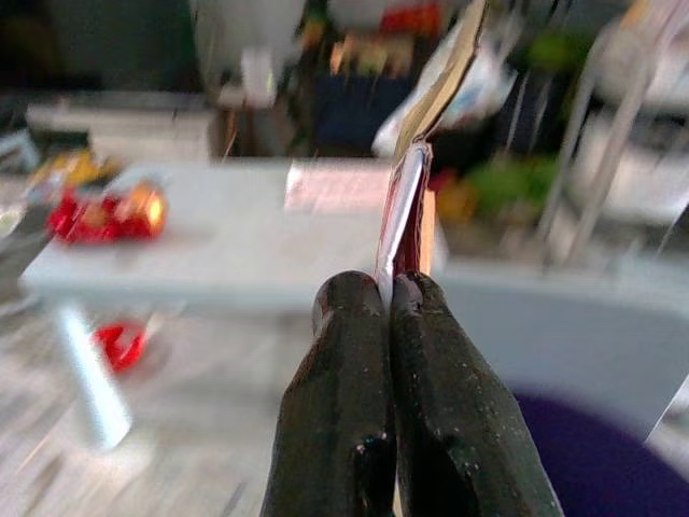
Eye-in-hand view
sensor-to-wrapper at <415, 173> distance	8.8 centimetres.
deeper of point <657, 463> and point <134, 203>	Point <134, 203>.
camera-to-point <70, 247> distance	78.8 centimetres.
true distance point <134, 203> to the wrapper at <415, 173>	78.5 centimetres.
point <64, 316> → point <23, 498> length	41.1 centimetres.
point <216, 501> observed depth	87.7 centimetres.
